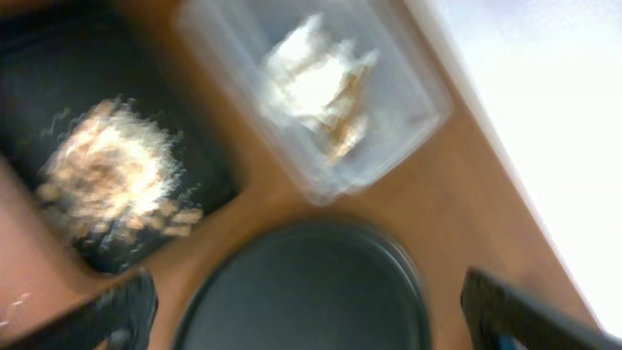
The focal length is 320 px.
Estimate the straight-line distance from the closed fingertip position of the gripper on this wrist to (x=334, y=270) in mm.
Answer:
352

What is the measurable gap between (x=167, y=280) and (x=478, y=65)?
59.4 centimetres

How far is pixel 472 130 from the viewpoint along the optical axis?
0.572 m

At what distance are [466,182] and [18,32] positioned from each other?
63.6 centimetres

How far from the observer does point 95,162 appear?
0.334m

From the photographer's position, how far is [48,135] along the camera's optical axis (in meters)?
0.323

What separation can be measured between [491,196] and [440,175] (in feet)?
0.405

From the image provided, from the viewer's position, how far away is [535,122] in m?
0.537

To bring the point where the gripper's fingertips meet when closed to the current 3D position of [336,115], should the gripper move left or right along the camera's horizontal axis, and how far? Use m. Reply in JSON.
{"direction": "right", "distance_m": 0.034}

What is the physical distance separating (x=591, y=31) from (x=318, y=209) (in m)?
0.439

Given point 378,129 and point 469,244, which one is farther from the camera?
point 469,244

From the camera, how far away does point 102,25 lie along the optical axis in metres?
0.352

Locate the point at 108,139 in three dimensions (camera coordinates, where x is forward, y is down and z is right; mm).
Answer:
(341, -40, -222)

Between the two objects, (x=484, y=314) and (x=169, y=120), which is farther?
(x=169, y=120)

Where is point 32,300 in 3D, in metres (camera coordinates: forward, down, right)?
(0.307, 0.123, -0.275)

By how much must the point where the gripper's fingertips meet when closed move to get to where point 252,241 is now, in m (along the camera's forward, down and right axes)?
(0.299, 0.048, -0.074)

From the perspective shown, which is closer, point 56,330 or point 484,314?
point 56,330

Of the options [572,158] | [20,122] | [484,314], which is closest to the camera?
[484,314]

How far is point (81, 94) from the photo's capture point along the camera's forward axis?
338mm

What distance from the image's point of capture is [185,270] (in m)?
0.363

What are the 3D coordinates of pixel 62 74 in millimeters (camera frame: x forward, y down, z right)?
(334, -109, -267)

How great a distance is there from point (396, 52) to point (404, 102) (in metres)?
0.081

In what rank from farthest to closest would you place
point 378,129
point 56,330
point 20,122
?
point 378,129
point 20,122
point 56,330

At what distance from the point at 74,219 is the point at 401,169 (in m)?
0.430

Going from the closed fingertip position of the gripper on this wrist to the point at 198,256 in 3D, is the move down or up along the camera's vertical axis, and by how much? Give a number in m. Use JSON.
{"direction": "down", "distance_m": 0.060}

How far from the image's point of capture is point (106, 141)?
1.114ft

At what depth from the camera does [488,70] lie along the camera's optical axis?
21.67 inches
